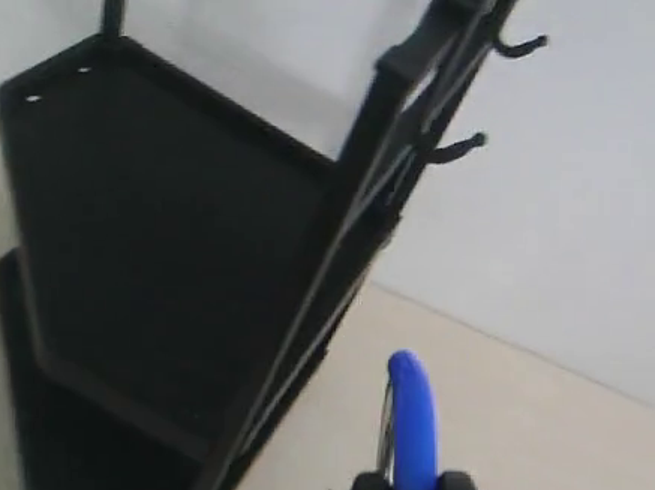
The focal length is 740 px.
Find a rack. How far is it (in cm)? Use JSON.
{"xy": [165, 286], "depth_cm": 39.6}
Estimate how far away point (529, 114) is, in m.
0.564
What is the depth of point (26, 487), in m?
0.467
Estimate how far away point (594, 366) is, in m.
0.731
